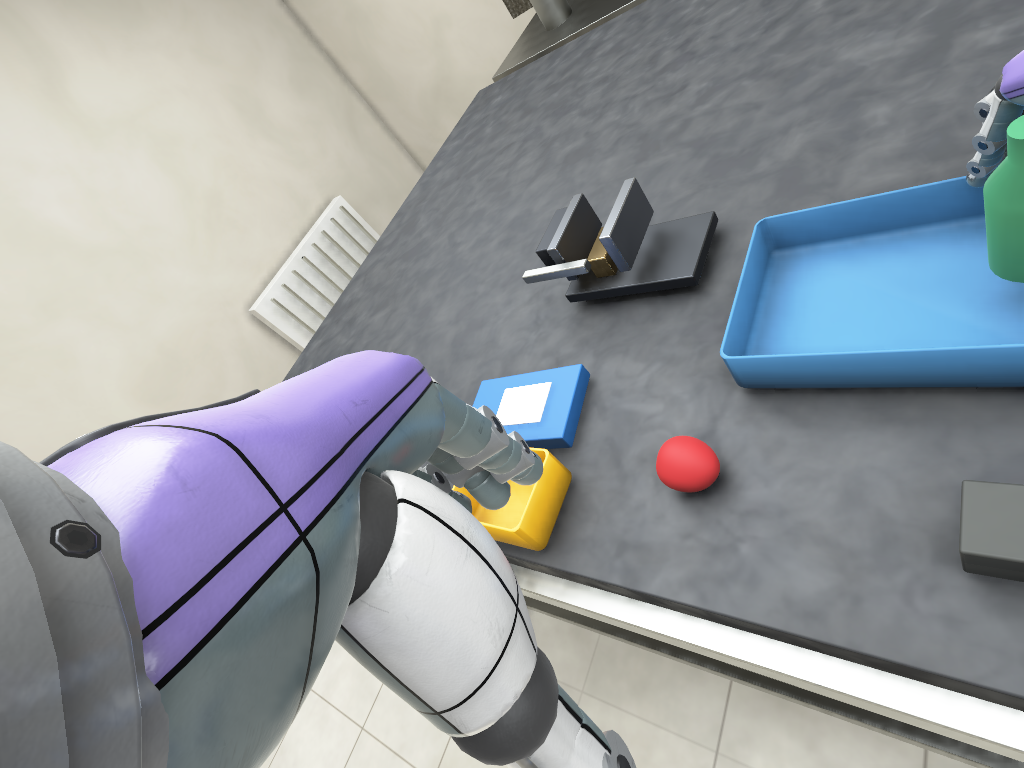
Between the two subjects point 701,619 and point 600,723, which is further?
point 600,723

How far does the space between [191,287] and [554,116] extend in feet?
5.792

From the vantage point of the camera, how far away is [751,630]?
1.233 ft

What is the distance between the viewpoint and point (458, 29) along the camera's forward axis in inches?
88.98

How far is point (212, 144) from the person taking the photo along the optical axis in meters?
2.255

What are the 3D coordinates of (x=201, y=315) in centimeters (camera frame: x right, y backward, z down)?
(-124.5, -221.8, -27.5)

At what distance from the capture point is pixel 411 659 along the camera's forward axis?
8.7 cm

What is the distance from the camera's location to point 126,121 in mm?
2039

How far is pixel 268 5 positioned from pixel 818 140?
2701mm

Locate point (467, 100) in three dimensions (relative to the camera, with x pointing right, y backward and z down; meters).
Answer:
(-0.204, -2.537, -1.301)

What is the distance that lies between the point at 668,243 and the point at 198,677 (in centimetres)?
60.7

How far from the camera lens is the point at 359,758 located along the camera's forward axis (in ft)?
4.723

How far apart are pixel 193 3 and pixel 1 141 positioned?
92.8 centimetres

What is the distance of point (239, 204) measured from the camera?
2.330m

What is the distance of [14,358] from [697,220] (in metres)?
2.193

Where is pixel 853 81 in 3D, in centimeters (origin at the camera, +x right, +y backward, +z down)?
(37.9, -61.4, -33.6)

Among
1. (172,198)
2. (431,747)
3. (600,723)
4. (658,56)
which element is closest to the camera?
(658,56)

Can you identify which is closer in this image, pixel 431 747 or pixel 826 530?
pixel 826 530

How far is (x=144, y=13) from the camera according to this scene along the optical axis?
2.085m

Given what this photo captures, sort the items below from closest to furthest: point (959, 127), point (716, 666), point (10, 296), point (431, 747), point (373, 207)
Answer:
1. point (959, 127)
2. point (716, 666)
3. point (431, 747)
4. point (10, 296)
5. point (373, 207)

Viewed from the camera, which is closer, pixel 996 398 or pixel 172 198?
pixel 996 398

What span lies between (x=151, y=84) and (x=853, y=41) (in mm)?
2400

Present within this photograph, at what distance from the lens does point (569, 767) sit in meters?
0.107
